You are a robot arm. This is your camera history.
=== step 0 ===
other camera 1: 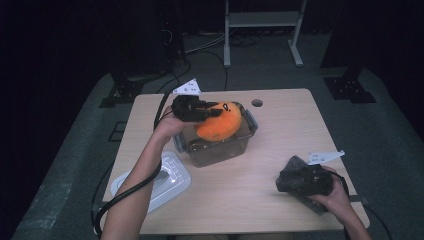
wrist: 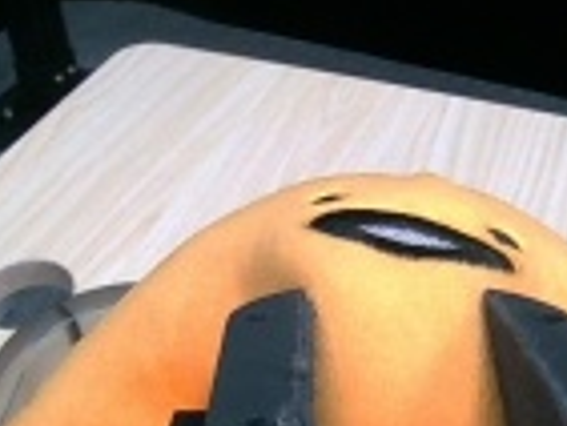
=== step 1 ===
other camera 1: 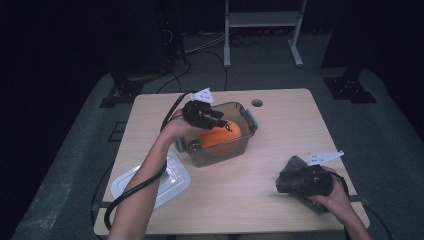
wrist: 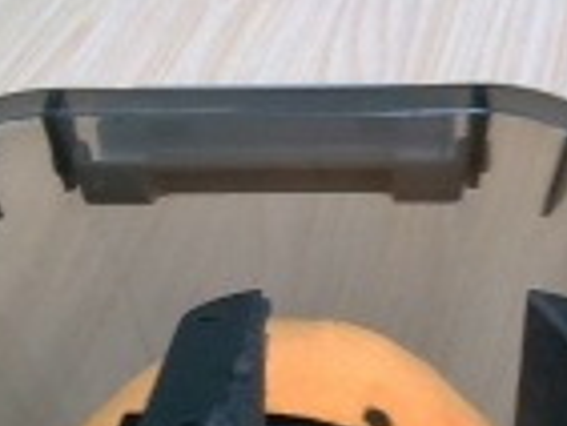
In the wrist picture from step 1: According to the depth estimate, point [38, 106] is 20.0 centimeters from the camera.
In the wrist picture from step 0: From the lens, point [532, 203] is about 47.4 centimeters away.
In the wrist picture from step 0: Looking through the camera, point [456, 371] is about 9.6 centimeters away.
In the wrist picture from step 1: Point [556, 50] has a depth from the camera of 39.6 centimeters.
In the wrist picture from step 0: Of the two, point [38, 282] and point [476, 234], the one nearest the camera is point [476, 234].
